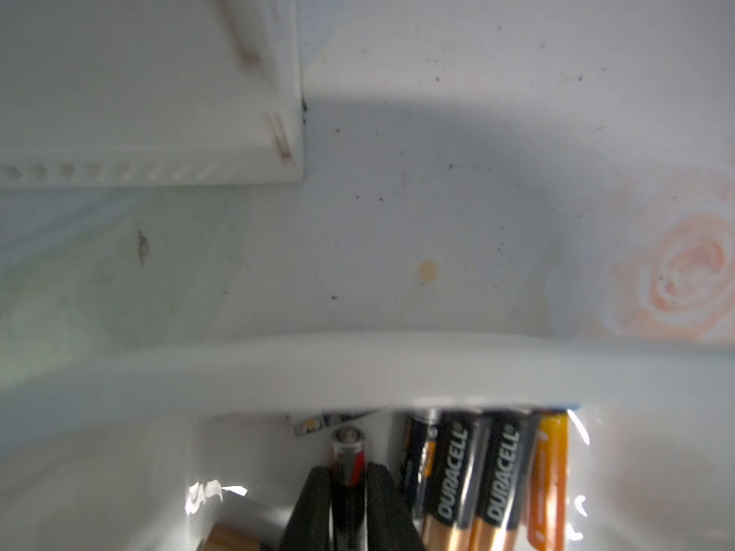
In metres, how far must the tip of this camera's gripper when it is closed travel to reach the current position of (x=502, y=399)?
0.051

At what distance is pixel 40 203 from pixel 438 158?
0.110 metres

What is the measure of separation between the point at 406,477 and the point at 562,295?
6.9 centimetres

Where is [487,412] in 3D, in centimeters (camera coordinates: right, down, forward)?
(3.5, 3.8, 9.0)

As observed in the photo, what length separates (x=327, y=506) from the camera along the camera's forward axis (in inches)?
2.88

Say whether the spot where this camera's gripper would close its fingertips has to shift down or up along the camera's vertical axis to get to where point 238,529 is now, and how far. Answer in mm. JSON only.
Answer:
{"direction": "down", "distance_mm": 19}

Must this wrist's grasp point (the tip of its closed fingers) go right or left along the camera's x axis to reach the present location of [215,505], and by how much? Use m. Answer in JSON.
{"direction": "left", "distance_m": 0.041}

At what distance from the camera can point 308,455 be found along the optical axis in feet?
0.298

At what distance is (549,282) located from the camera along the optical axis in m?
0.096

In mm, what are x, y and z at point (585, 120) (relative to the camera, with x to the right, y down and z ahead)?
(62, -41, 95)

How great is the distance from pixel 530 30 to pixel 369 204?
0.063 m

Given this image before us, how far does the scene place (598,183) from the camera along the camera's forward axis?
97 mm

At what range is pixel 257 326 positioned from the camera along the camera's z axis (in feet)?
0.284

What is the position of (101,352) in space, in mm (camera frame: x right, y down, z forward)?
(-76, 21, 83)

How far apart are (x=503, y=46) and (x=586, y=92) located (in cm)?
2.7

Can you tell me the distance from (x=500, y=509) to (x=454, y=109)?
0.106m

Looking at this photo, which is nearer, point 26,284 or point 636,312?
point 26,284

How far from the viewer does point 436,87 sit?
0.089 metres

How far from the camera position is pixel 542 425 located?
9.1 cm

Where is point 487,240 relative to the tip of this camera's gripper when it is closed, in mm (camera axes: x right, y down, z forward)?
(41, -64, 1)

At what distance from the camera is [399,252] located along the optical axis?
0.091 meters

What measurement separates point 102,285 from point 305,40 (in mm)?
84

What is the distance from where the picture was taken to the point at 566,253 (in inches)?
3.81
